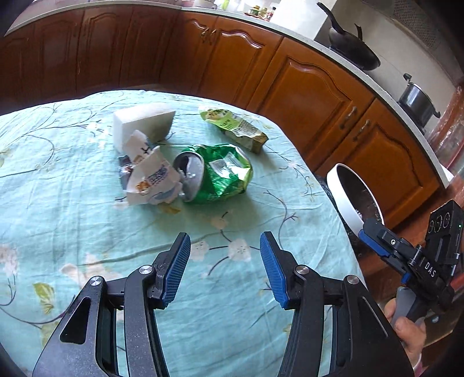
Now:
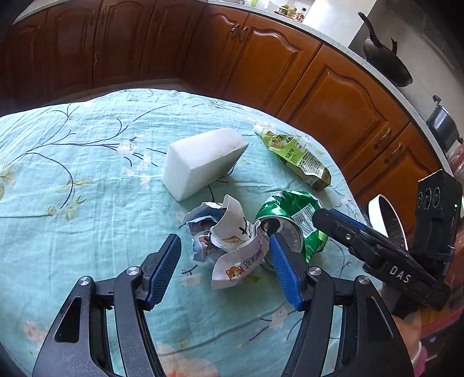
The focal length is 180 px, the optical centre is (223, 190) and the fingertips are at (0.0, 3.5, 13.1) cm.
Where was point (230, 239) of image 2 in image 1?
[138, 159]
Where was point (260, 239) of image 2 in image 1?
[163, 162]
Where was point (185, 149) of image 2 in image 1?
[121, 114]
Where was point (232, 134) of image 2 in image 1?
[161, 106]
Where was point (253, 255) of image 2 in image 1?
[155, 172]
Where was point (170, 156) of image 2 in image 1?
[113, 120]
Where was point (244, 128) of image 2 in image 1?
[189, 109]
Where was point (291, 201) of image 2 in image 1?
[212, 151]
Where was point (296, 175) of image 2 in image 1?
[235, 142]
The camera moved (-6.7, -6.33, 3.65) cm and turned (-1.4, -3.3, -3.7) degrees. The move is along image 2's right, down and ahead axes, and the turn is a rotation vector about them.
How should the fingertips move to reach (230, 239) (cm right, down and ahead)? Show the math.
Same point in image 1: (138, 159)
Lens distortion: too large to triangulate
Depth: about 10.3 cm
Right of the camera = (x - centre x) * depth / focal length = (230 - 223) * 10.3 / 180 = 0.4 cm
Down from the camera = (y - centre y) * depth / focal length = (239 - 190) * 10.3 / 180 = 2.8 cm
Offset = (right, down, depth) - fingertips = (0.4, 2.8, 10.3) - (0.0, 3.5, 13.1) = (0.4, -0.7, -2.8) cm
Between the fingers? maybe
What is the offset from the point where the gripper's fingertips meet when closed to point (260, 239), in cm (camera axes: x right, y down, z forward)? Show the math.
Same point in image 1: (163, 162)
Lens distortion: small
With the camera's turn undone = (163, 162) rotated by (1.4, 3.3, 3.7) degrees = (176, 155)
Shift in x = 176 - 260 = -84 px
Pixels from centre = 176 - 223 = -47 px
Depth = (focal length * move right - pixels from centre * move ahead) / shift = (180 * (-6.7) - (-47) * 3.65) / (-84) = (-1206 - (-171.55)) / (-84) = -1034.45 / (-84) = 12.3 cm
Right of the camera: about 2.7 cm
Down from the camera: about 3.5 cm
Offset = (right, down, depth) - fingertips = (2.7, 3.5, 12.3) - (0.0, 3.5, 13.1) = (2.7, 0.0, -0.8) cm
Between the fingers? maybe
